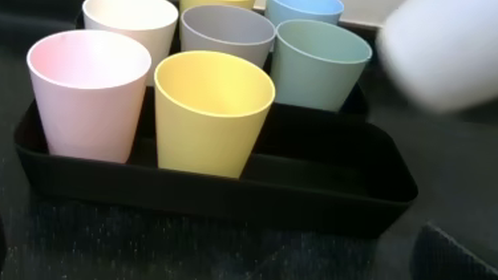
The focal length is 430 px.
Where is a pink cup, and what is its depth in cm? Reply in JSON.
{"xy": [89, 94], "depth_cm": 25.8}
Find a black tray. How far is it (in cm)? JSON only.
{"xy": [302, 198], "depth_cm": 27.4}
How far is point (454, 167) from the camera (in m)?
0.393
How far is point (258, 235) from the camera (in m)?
0.292
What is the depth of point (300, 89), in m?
0.361
